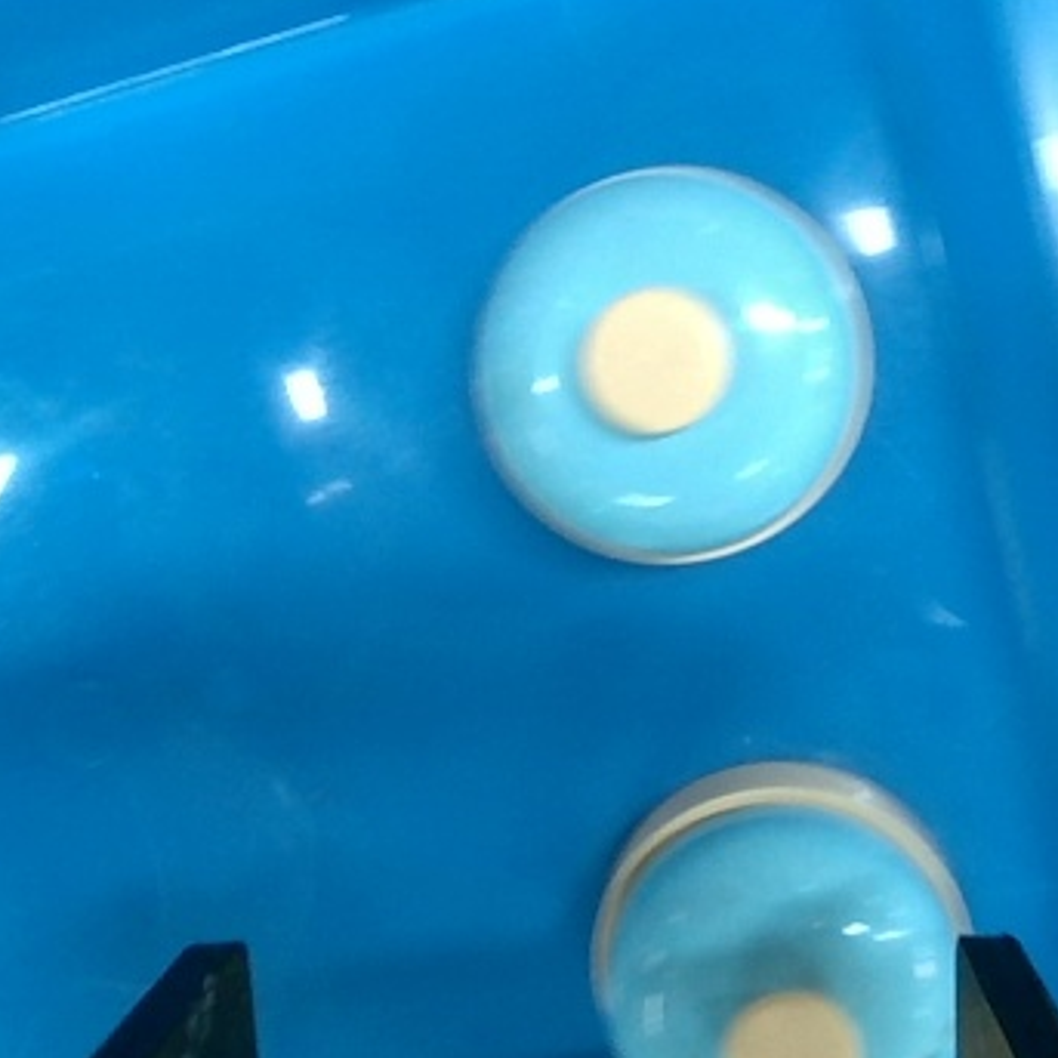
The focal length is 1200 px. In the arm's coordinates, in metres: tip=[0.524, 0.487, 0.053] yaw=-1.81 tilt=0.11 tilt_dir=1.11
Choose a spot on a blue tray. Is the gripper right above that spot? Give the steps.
Blue tray: pixel (97, 143)
Spot straight below the gripper: (639, 861)
Offset right in the picture ≈ -0.096 m
Offset up in the picture ≈ 0.124 m
Picture right, in the arm's axes = (cos(yaw), sin(yaw)) = (cos(-1.81), sin(-1.81)) = (-0.237, -0.972)
Picture up, in the arm's axes = (-sin(yaw), cos(yaw)) = (0.972, -0.237)
Move = offset right · picture right + offset up · picture up = -0.096 · (-0.237, -0.972) + 0.124 · (0.972, -0.237) = (0.143, 0.064) m
Goal = tip + move = (0.524, 0.487) + (0.143, 0.064) = (0.667, 0.551) m
Distance to move = √(0.143² + 0.064²) = 0.157 m
Lined up (within 0.02 m)? 0.157 ≥ 0.02, so no
